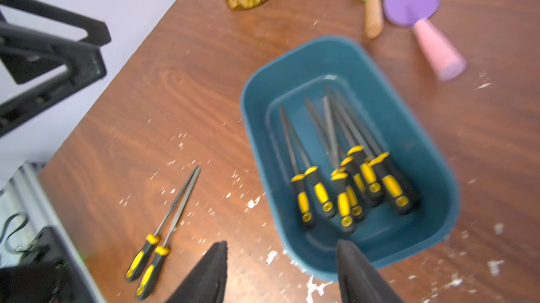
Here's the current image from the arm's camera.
Measured from the fingertips in the gripper frame, the teal storage box at x=330, y=60 lies 79 mm to the right, 56 mm up and 237 mm forward.
